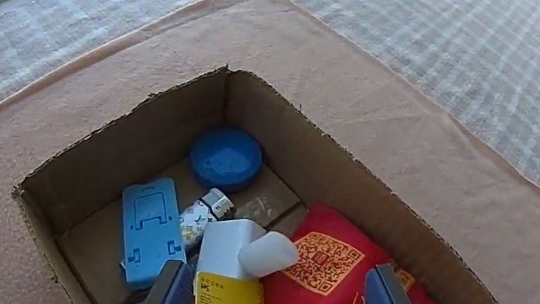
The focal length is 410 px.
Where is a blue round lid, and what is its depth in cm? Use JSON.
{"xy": [227, 157], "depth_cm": 27.8}
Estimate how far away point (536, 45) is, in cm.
53.3
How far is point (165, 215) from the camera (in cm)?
24.5
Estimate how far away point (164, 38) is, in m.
0.374
